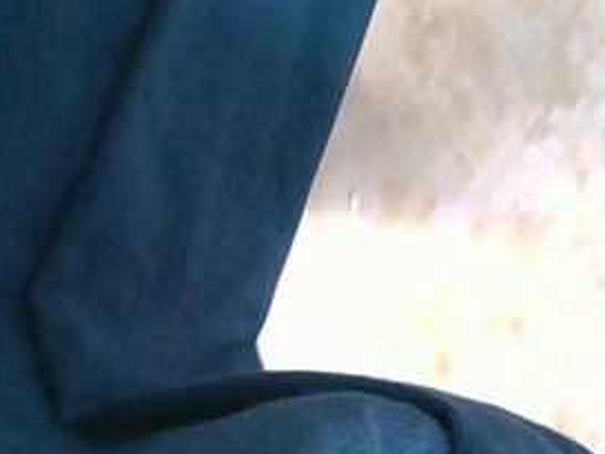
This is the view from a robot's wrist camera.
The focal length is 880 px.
Q: What's the camera's distance to the point at (x=142, y=209) in mm? Number only.
A: 235
Q: I'd like the distance from the camera to the point at (x=548, y=215). Give it in mm. Number only.
A: 451
Q: Tell me which of the point at (x=9, y=390) and the point at (x=366, y=198) sits nearer to the lens.
A: point at (x=9, y=390)
Q: Estimate depth: the point at (x=490, y=277). Give it in mm. Number only.
A: 420
